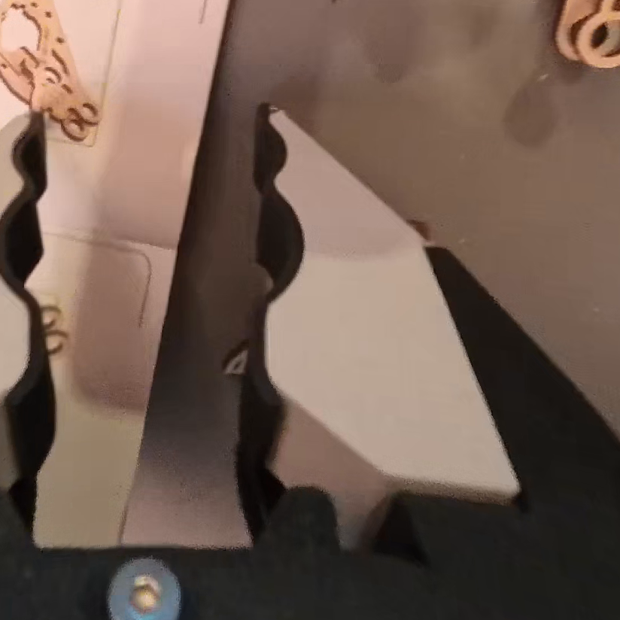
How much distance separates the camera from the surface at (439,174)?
The camera is 16.8 cm from the surface at (439,174).
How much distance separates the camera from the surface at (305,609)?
The camera is 5.6 cm from the surface at (305,609).
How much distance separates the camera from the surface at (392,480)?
The camera is 7.1 cm from the surface at (392,480).
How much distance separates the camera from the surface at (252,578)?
The camera is 5.7 cm from the surface at (252,578).
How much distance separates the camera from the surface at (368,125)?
The camera is 15.9 cm from the surface at (368,125).
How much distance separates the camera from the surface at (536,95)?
The camera is 16.6 cm from the surface at (536,95).
